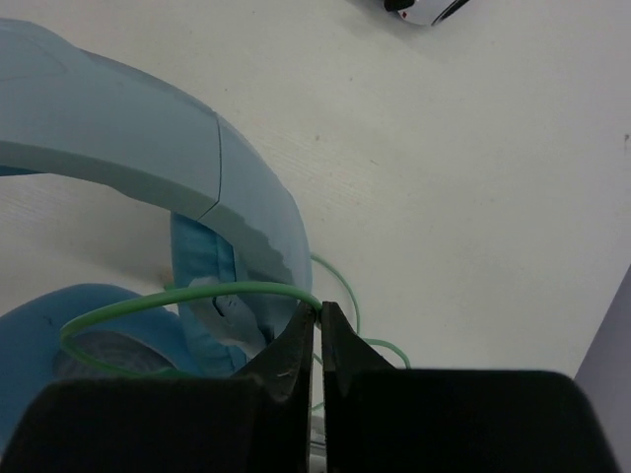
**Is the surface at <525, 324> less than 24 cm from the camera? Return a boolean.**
False

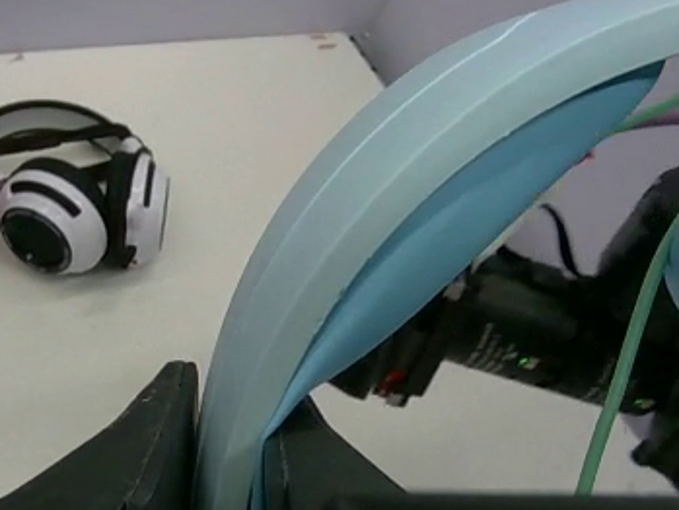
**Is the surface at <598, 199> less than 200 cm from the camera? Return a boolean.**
True

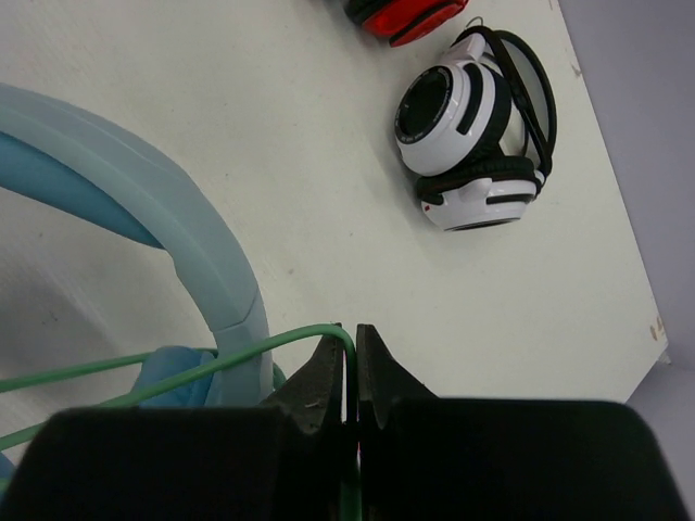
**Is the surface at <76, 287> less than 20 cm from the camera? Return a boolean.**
False

